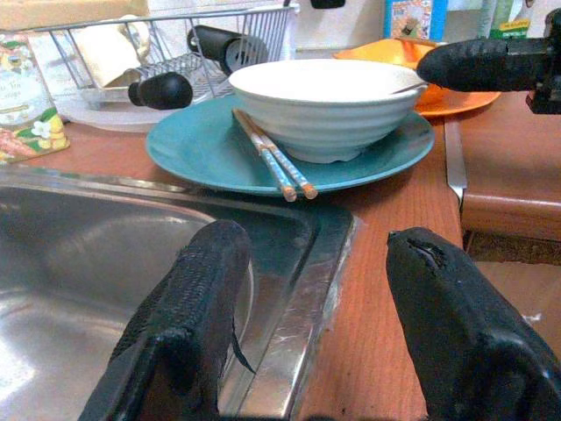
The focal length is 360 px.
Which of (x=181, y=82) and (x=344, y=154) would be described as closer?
(x=344, y=154)

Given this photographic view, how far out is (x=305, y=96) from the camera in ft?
1.170

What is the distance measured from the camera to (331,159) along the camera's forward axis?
28.7cm

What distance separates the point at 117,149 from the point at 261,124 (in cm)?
20.8

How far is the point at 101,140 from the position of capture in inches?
16.66

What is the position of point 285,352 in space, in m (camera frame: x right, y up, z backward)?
(0.000, -0.060, -0.152)

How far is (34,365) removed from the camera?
1.096ft

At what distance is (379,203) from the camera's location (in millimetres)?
255

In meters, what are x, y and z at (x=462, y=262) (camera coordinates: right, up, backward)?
(0.038, -0.011, -0.075)

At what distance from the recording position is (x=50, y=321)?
369mm

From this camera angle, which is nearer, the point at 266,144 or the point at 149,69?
the point at 266,144

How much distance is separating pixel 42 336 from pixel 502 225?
437mm

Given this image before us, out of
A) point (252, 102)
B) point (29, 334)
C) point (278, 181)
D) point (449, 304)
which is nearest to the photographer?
point (449, 304)

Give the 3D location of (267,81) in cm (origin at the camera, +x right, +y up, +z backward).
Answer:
(-1.6, 12.7, -34.1)

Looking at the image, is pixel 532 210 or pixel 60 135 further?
pixel 60 135

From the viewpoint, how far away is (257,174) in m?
0.279

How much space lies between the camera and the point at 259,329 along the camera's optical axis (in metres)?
0.164

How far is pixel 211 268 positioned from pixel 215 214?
0.600 ft

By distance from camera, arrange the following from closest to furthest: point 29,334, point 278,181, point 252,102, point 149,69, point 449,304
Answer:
1. point 449,304
2. point 278,181
3. point 252,102
4. point 29,334
5. point 149,69

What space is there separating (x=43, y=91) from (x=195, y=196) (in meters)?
0.248

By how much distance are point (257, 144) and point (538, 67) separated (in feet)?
0.605

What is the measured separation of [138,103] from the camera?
432 millimetres

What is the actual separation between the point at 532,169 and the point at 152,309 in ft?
1.077
